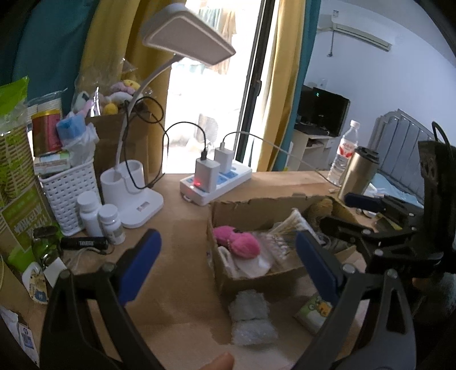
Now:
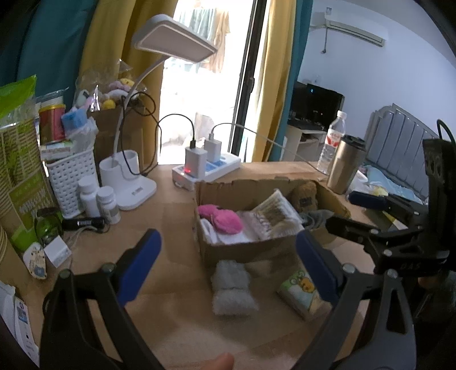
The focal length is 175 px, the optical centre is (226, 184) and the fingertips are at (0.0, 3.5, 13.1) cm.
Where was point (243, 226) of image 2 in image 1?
[260, 249]
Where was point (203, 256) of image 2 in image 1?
[221, 285]
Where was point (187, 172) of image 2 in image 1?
[197, 185]
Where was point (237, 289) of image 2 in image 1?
[258, 320]
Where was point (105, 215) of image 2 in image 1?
[108, 235]
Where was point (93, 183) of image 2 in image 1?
[94, 201]
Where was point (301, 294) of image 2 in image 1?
[319, 319]
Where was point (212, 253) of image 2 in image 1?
[232, 285]
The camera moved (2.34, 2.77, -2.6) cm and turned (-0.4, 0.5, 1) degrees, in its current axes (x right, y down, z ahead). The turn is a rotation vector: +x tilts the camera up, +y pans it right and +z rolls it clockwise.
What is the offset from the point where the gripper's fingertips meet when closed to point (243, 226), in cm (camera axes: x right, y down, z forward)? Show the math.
In image 1: (260, 249)
Lens distortion: too large to triangulate
Depth by eye ≈ 27.0 cm
Right of the camera ≈ 2.6 cm
Down from the camera ≈ 6.7 cm
Offset = (right, down, depth) − fingertips = (2.6, 6.7, 27.0) − (0.0, 3.5, 13.1) = (2.6, 3.2, 13.9) cm
Would closing now pinch that exact spot? no
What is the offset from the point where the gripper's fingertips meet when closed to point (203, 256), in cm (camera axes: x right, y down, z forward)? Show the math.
In image 1: (221, 285)
Lens distortion: too large to triangulate
Depth by eye ≈ 21.0 cm
Right of the camera ≈ -3.0 cm
Down from the camera ≈ 9.3 cm
Offset = (right, down, depth) − fingertips = (-3.0, 9.3, 21.0) − (0.0, 3.5, 13.1) = (-3.0, 5.8, 7.9) cm
Would closing now pinch that exact spot? no
